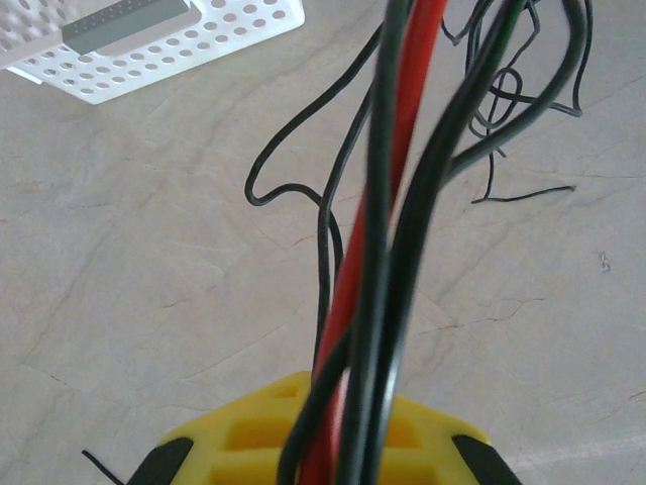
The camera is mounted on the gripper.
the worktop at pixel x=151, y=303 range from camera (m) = 0.295
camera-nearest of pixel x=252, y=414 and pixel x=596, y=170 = pixel x=252, y=414
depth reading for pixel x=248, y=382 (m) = 0.268
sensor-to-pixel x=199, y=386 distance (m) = 0.278
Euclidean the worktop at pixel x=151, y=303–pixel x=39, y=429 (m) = 0.140
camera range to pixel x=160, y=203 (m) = 0.303
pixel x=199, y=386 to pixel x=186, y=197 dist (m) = 0.137
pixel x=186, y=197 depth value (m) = 0.297
